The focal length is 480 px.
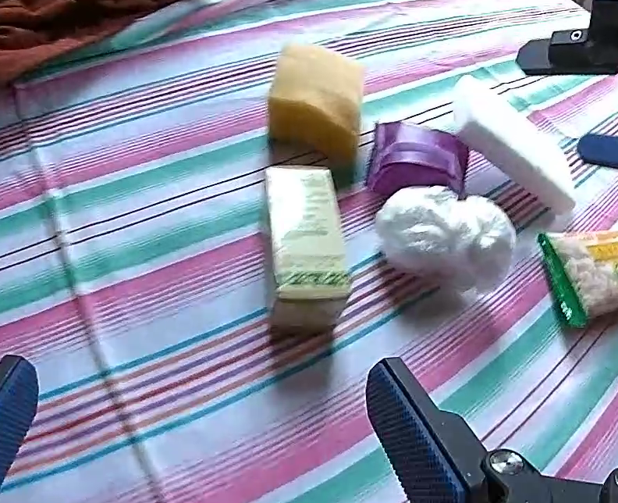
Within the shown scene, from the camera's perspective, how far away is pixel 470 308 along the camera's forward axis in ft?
0.756

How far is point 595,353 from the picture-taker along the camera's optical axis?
0.740 ft

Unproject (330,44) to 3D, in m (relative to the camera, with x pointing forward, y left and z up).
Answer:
(0.359, -0.023, 0.162)

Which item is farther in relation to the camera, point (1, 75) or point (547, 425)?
point (1, 75)

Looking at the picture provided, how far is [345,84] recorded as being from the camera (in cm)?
27.1

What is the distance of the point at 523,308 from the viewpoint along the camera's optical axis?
9.32 inches

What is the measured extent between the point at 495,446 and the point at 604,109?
1.205 feet

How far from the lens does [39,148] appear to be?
0.242m

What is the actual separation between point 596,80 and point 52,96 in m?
0.520

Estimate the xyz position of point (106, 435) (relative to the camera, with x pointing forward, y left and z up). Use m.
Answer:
(0.161, 0.074, -0.072)

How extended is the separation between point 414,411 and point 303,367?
10.2cm

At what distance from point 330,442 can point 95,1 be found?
319 millimetres

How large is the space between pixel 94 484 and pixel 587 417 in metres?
0.225

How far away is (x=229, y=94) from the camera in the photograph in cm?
29.9

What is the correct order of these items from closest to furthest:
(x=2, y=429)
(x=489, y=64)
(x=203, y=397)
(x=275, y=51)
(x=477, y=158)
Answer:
(x=2, y=429), (x=203, y=397), (x=477, y=158), (x=275, y=51), (x=489, y=64)

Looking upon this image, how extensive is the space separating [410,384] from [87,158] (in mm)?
218

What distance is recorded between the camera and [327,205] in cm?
21.3

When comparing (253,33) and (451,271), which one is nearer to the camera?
(451,271)

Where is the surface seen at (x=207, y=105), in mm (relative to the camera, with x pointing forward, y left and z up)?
(289, 62, 93)

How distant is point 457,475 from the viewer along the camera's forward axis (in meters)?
0.079

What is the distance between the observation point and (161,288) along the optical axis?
206 millimetres

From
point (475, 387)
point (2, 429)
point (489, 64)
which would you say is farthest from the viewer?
point (489, 64)

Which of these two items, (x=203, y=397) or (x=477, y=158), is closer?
(x=203, y=397)
